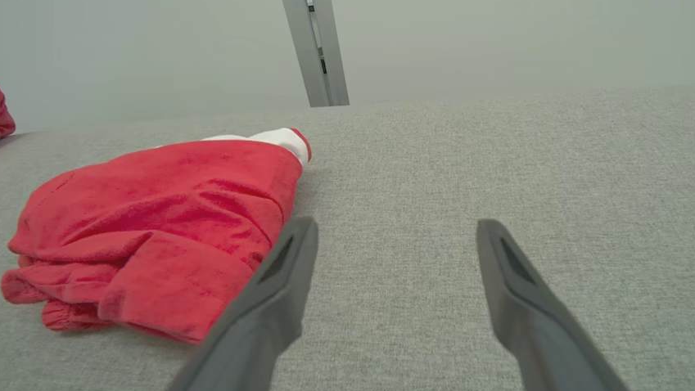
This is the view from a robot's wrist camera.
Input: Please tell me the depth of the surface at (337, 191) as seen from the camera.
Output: 12in, roughly.
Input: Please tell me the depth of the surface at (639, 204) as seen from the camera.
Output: 9in, roughly.
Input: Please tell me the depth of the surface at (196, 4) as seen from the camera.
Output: 28in, roughly.
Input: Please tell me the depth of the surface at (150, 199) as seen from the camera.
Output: 9in, roughly.
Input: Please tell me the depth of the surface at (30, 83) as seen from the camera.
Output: 33in, roughly.
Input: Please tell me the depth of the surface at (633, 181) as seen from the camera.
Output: 10in, roughly.
